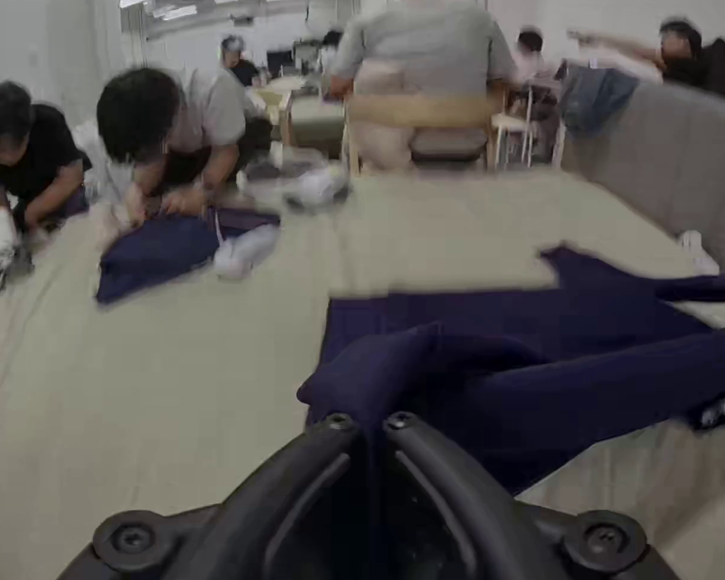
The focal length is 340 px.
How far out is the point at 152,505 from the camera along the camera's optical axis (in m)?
0.262

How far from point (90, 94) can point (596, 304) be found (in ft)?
11.556

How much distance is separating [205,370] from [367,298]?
0.258 meters

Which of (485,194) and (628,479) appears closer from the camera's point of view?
(628,479)

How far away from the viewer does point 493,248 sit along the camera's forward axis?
615 mm

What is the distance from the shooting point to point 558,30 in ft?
7.265

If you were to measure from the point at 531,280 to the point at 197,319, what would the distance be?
1.823ft

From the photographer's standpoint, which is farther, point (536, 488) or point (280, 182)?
point (280, 182)

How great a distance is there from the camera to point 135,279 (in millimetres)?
588

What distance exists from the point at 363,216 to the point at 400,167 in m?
0.425

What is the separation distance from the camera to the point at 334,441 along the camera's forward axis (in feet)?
0.280

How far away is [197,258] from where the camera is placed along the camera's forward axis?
0.607 m

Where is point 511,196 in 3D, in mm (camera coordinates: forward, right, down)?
(840, 407, -249)

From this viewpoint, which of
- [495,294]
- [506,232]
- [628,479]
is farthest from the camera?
[506,232]

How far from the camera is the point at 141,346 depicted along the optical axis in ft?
1.526

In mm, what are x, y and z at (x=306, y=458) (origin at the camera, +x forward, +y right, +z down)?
(78, -14, 42)

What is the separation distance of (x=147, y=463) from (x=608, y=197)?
3.858ft

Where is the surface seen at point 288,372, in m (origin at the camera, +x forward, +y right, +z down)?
(0.413, -0.092, 0.104)

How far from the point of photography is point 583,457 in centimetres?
27.1

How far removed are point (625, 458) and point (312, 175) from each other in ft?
2.770

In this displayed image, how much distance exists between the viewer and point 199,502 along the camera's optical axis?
0.889 feet

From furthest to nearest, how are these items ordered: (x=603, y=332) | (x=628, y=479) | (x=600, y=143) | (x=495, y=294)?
(x=600, y=143)
(x=495, y=294)
(x=603, y=332)
(x=628, y=479)
